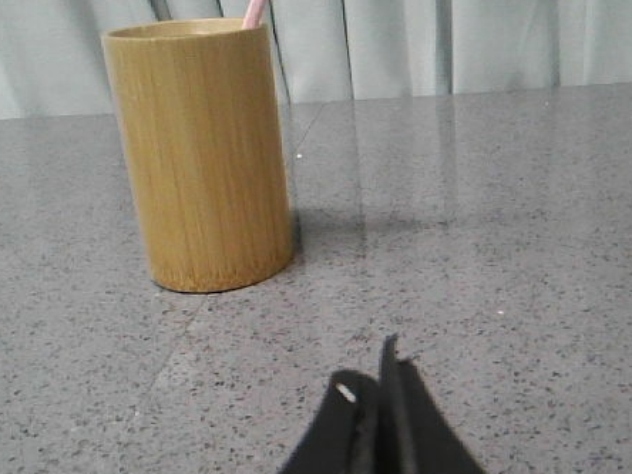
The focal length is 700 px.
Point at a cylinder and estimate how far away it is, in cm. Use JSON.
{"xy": [202, 157], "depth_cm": 33.9}
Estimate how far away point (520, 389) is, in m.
0.271
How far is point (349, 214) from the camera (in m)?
0.456
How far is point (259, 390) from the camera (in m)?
0.284
